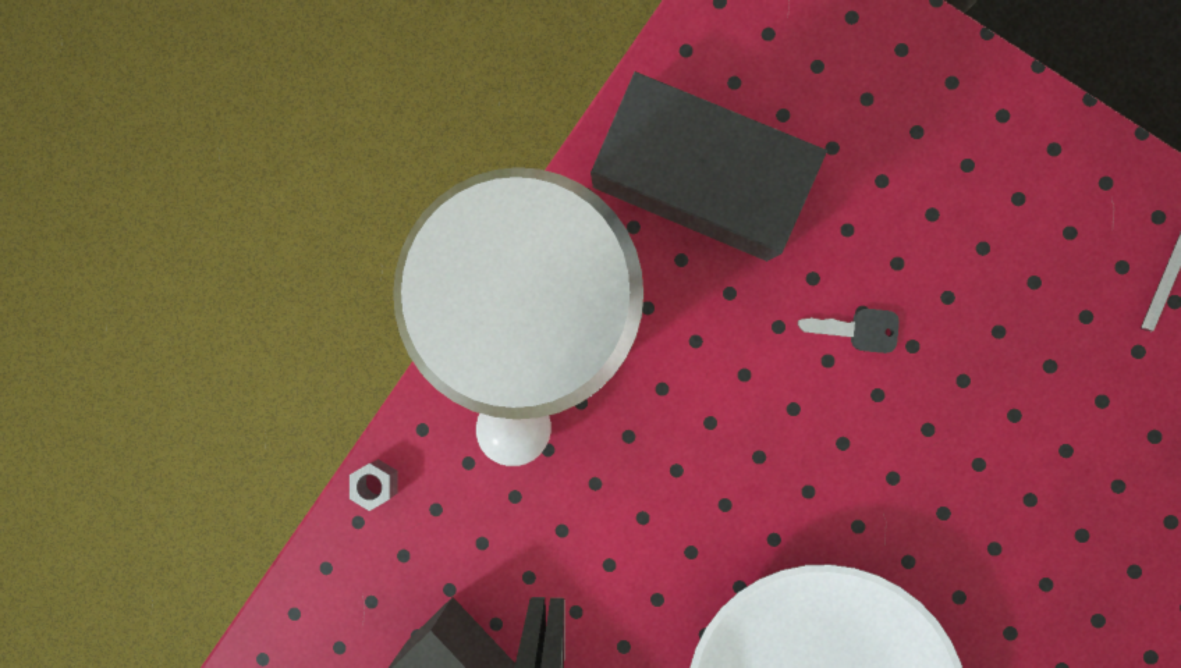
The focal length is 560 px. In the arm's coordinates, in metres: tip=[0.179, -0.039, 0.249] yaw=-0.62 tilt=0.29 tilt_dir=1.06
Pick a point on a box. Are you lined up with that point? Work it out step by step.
Box: pixel (706, 167)
Spot straight below the gripper: (589, 455)
Gap right in the picture: about 0.050 m
Gap up in the picture: about 0.129 m
Picture right, in the arm's axes = (cos(yaw), sin(yaw)) = (cos(-0.62), sin(-0.62)) = (0.814, -0.581)
Picture up, in the arm's axes = (-sin(yaw), cos(yaw)) = (0.581, 0.814)
Move = gap right * picture right + gap up * picture up = 0.050 * (0.814, -0.581) + 0.129 * (0.581, 0.814) = (0.116, 0.076) m
Goal = tip + move = (0.179, -0.039) + (0.116, 0.076) = (0.295, 0.037) m
Length of the move = sqrt(0.116^2 + 0.076^2) = 0.139 m
Lined up (within 0.02 m)? 0.139 >= 0.02, so no
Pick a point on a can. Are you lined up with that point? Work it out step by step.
Can: pixel (518, 292)
Spot straight below the gripper: (589, 455)
Gap right in the picture: about -0.015 m
Gap up in the picture: about 0.069 m
Picture right, in the arm's axes = (cos(yaw), sin(yaw)) = (cos(-0.62), sin(-0.62)) = (0.814, -0.581)
Picture up, in the arm's axes = (-sin(yaw), cos(yaw)) = (0.581, 0.814)
Move = gap right * picture right + gap up * picture up = -0.015 * (0.814, -0.581) + 0.069 * (0.581, 0.814) = (0.028, 0.065) m
Goal = tip + move = (0.179, -0.039) + (0.028, 0.065) = (0.207, 0.026) m
Length of the move = sqrt(0.028^2 + 0.065^2) = 0.071 m
Lined up (within 0.02 m)? 0.071 >= 0.02, so no
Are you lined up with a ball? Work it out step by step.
Ball: pixel (513, 439)
Spot straight below the gripper: (589, 455)
Gap right in the picture: about -0.031 m
Gap up in the picture: about 0.013 m
Picture right, in the arm's axes = (cos(yaw), sin(yaw)) = (cos(-0.62), sin(-0.62)) = (0.814, -0.581)
Picture up, in the arm's axes = (-sin(yaw), cos(yaw)) = (0.581, 0.814)
Move = gap right * picture right + gap up * picture up = -0.031 * (0.814, -0.581) + 0.013 * (0.581, 0.814) = (-0.018, 0.029) m
Goal = tip + move = (0.179, -0.039) + (-0.018, 0.029) = (0.161, -0.010) m
Length of the move = sqrt((-0.018)^2 + 0.029^2) = 0.034 m
Lined up (within 0.02 m)? 0.034 >= 0.02, so no
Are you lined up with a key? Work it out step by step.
Key: pixel (861, 329)
Spot straight below the gripper: (589, 455)
Gap right in the picture: about 0.126 m
Gap up in the picture: about 0.061 m
Picture right, in the arm's axes = (cos(yaw), sin(yaw)) = (cos(-0.62), sin(-0.62)) = (0.814, -0.581)
Picture up, in the arm's axes = (-sin(yaw), cos(yaw)) = (0.581, 0.814)
Move = gap right * picture right + gap up * picture up = 0.126 * (0.814, -0.581) + 0.061 * (0.581, 0.814) = (0.138, -0.024) m
Goal = tip + move = (0.179, -0.039) + (0.138, -0.024) = (0.317, -0.063) m
Length of the move = sqrt(0.138^2 + (-0.024)^2) = 0.140 m
Lined up (within 0.02 m)? 0.140 >= 0.02, so no
